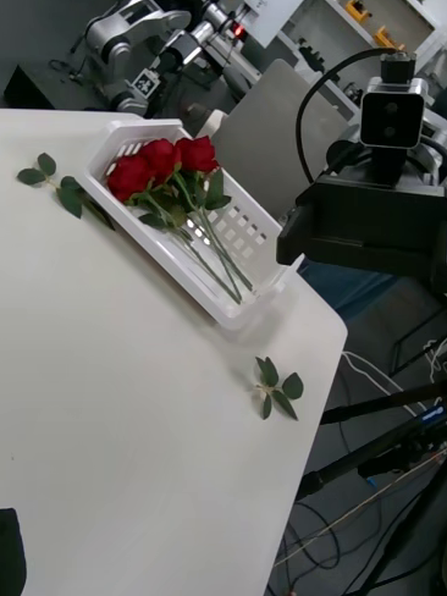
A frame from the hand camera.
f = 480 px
<question>What's the depth of the surface at (410, 423) in this frame, in meters?</question>
<answer>1.25 m.</answer>
<question>Looking at this photo, what's the depth of the surface at (409, 456), in meters?</question>
<answer>1.23 m.</answer>
<question>In this picture, how far from the camera is the surface at (178, 69), in meters?</question>
<answer>1.99 m.</answer>
<question>Tell which is farther away: the surface at (432, 237) or the surface at (413, 302).</question>
<answer>The surface at (413, 302).</answer>
<question>How much distance lies between the surface at (432, 237) and the surface at (141, 65), point to point, in meters?</question>
<answer>2.11 m.</answer>
